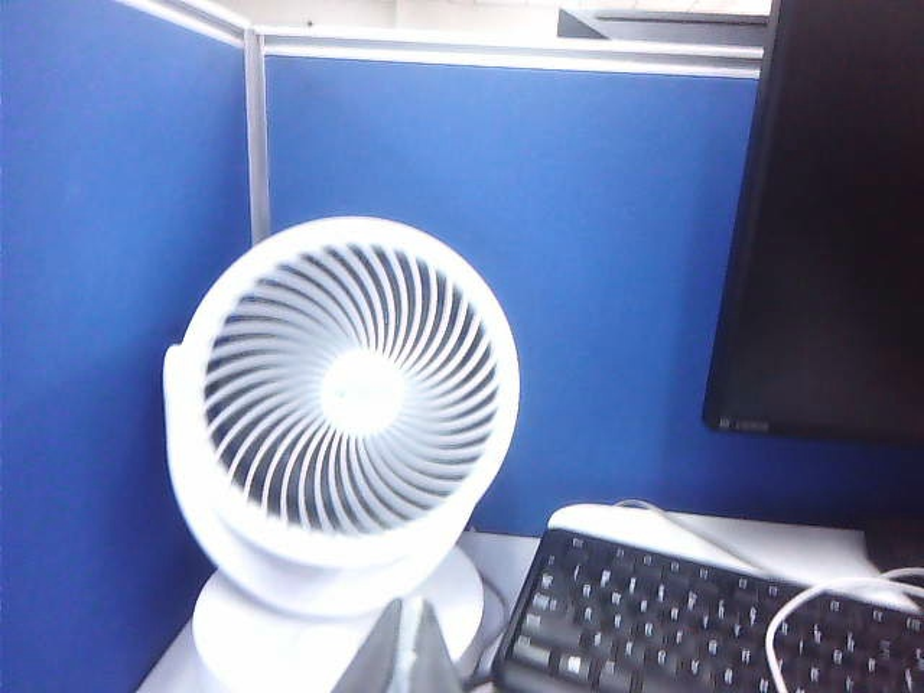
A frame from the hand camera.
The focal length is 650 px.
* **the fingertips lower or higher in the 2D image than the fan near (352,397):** lower
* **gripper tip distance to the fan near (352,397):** 271 millimetres
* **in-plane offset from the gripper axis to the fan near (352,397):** left 60 millimetres; down 119 millimetres
